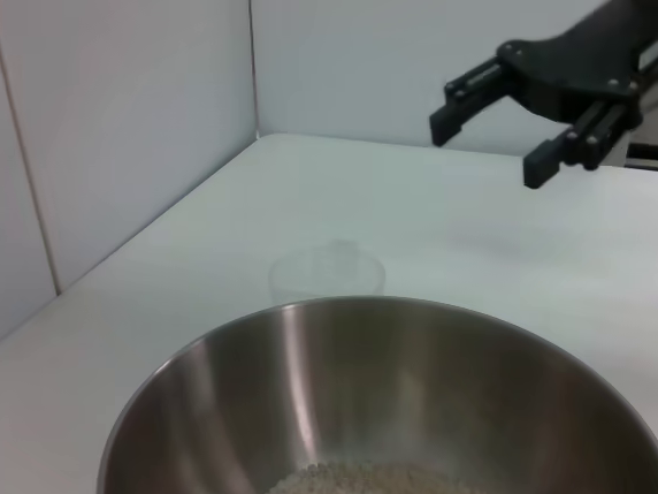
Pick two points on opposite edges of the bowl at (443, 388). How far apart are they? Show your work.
Real span ≈ 20.0 cm
Edge pixels: (116, 424), (644, 424)
Span in pixels = 644 − 116 = 528 px
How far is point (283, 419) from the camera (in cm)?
36.0
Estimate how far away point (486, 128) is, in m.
0.765
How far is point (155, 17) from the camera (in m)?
0.615
